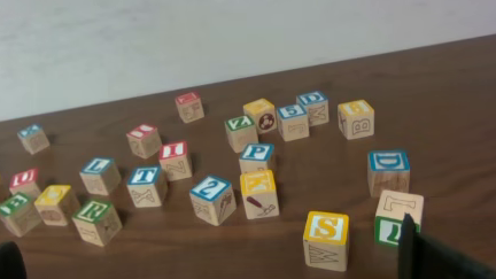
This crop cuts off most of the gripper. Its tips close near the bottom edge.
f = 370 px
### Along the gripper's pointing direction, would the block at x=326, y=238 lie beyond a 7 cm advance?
yes

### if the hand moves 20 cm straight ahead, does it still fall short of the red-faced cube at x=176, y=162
yes

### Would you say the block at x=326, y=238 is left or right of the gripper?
right

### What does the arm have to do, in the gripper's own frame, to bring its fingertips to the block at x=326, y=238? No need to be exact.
9 cm right, then 11 cm down, then 14 cm forward

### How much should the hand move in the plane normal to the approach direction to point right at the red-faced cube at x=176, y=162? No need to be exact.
3 cm left, then 12 cm down

